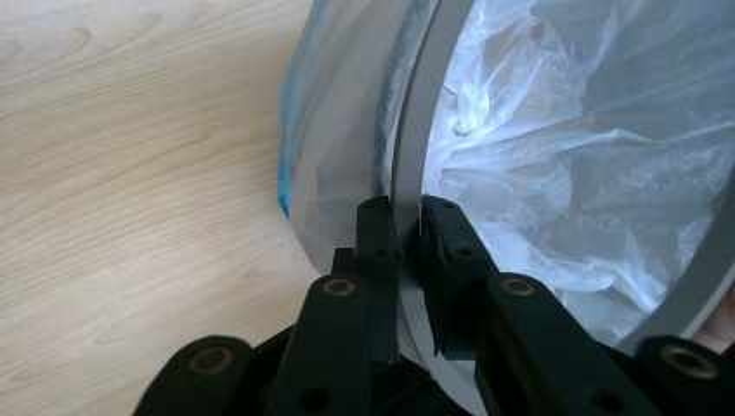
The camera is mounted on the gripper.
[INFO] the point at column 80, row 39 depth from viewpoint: 27.0 centimetres
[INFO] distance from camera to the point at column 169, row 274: 32.5 centimetres
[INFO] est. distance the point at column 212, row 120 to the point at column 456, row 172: 21.7 centimetres
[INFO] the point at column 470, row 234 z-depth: 8.6 centimetres
